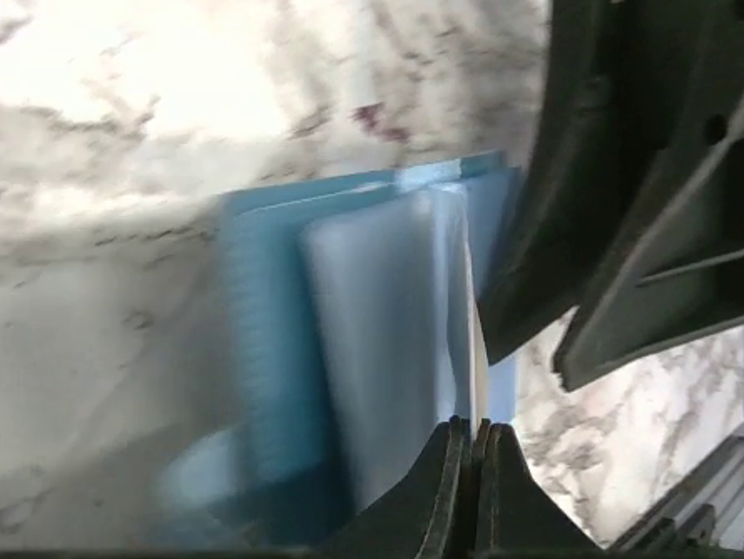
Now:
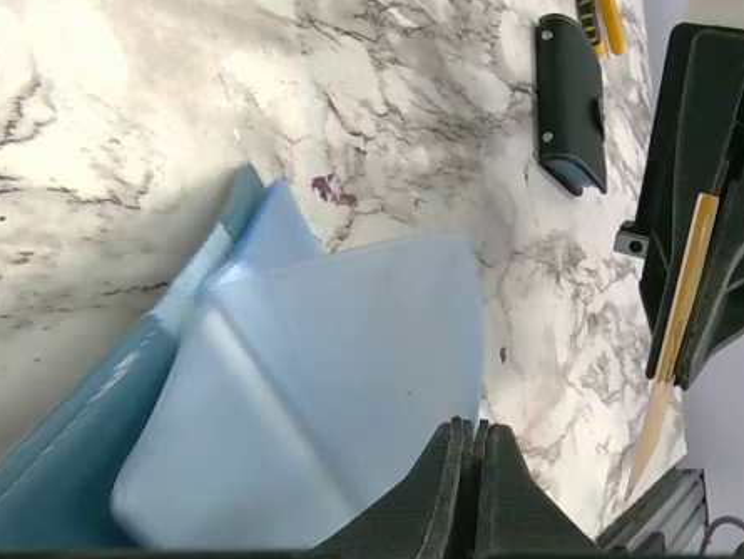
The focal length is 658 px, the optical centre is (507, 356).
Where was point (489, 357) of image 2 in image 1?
hidden
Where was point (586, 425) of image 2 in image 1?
[644, 393]
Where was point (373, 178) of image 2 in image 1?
[428, 110]
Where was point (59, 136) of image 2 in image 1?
[37, 41]
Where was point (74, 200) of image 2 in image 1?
[57, 125]
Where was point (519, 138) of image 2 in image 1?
hidden
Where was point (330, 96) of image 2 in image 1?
[381, 8]
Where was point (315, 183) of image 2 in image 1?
[359, 113]
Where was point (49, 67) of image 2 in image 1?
out of view
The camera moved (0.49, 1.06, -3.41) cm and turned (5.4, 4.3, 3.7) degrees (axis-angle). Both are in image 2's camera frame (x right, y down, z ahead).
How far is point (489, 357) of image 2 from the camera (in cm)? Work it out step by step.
In image 1: hidden, so can't triangulate
Depth by eye ≈ 34.9 cm
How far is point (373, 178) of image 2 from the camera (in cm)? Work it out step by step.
In image 1: (428, 110)
Lens distortion: small
Without the rotation = (428, 110) rotated by (-5.4, -4.3, -3.7) degrees = (367, 183)
Shift in x = 367 - 373 = -6 px, too small to triangulate
Depth by eye ≈ 27.1 cm
